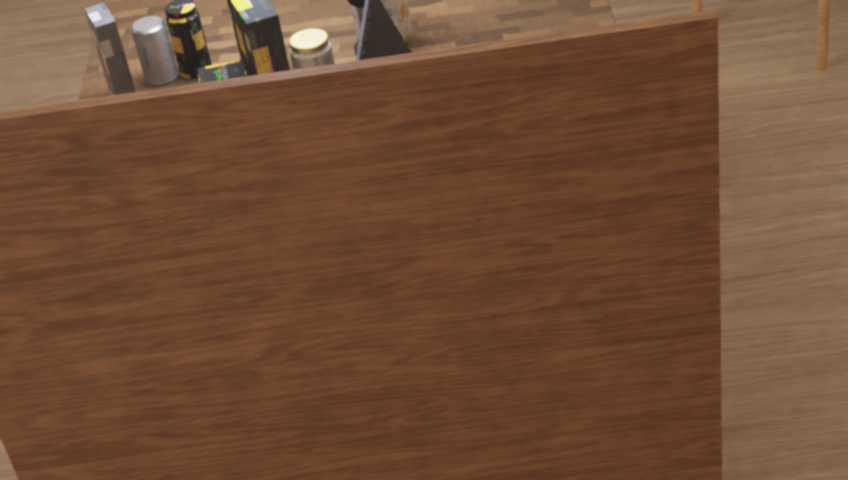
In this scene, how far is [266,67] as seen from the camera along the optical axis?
2.58 meters

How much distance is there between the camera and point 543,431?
2191 mm

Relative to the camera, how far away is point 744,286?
3.14 m

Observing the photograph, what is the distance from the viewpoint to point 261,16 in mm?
2536

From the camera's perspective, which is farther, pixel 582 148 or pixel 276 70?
pixel 276 70

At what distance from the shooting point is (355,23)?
2.81m

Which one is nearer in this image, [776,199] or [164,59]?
[164,59]

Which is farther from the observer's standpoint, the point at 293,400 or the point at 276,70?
the point at 276,70

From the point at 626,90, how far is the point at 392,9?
0.99 meters

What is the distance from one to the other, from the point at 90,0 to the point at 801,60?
227.2cm

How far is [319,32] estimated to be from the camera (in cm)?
262.2

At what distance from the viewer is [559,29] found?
277.5 cm

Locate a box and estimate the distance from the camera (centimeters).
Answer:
[110, 50], 266.2 centimeters

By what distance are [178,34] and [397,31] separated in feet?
1.45

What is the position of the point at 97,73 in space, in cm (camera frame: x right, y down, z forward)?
(-65.0, -33.1, 287.5)

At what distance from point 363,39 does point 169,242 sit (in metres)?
0.62

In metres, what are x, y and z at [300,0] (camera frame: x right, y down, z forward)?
(-0.257, -0.499, 3.013)

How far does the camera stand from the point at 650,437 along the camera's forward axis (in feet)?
7.25
